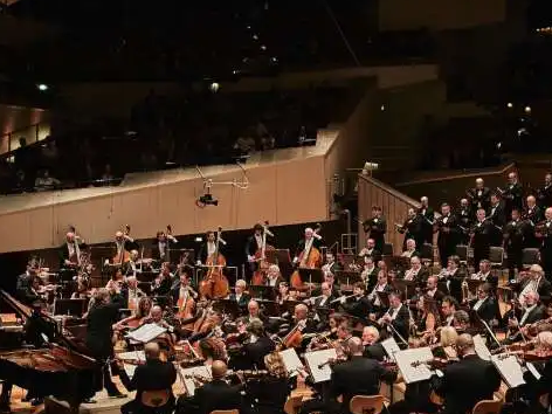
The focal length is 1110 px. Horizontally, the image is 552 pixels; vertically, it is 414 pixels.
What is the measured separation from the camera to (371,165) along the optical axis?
2292 centimetres

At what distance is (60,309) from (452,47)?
13.3 metres

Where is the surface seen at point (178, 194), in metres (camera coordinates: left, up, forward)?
(1.98, 0.25, 22.32)

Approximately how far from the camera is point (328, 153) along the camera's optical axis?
2281 centimetres

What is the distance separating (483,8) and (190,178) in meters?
8.57

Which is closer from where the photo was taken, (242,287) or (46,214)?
(242,287)

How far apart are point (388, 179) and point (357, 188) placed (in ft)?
3.16

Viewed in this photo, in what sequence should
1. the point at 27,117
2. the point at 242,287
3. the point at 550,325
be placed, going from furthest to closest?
the point at 27,117 → the point at 242,287 → the point at 550,325

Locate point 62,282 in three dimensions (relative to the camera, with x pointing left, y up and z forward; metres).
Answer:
(3.59, -1.27, 18.43)

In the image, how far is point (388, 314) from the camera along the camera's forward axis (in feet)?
46.0

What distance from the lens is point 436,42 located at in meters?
26.0

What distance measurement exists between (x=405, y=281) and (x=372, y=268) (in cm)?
143

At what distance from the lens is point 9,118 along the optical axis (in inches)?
970

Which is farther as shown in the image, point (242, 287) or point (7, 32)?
point (7, 32)

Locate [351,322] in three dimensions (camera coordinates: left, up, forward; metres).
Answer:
(-0.92, -1.41, 13.57)

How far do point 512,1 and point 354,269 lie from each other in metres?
11.7

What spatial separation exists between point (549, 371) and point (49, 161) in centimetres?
1604

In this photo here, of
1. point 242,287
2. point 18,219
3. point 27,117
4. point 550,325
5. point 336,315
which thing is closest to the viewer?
point 550,325

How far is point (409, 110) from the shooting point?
82.8ft

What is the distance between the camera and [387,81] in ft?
82.9

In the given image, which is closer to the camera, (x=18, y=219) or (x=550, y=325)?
(x=550, y=325)

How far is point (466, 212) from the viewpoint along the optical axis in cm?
1829

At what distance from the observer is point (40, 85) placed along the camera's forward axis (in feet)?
82.8
